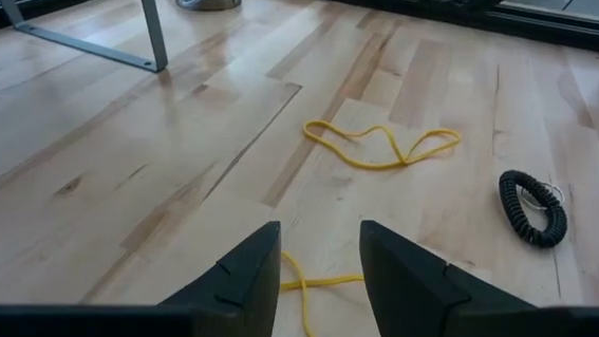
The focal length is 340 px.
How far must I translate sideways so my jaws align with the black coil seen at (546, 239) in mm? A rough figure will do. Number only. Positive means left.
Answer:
-143
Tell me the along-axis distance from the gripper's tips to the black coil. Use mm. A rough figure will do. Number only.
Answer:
83
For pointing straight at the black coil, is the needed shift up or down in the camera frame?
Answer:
down
